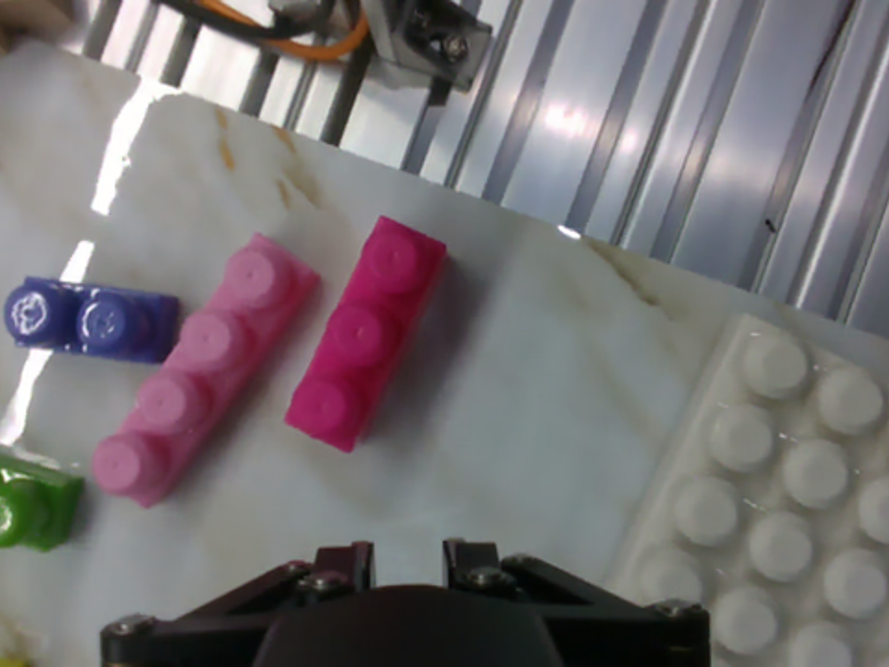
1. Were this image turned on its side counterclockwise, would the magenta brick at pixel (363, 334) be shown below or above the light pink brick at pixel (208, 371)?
Above.
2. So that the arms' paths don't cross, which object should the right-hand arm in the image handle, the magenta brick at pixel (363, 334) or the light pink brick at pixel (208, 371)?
The magenta brick.
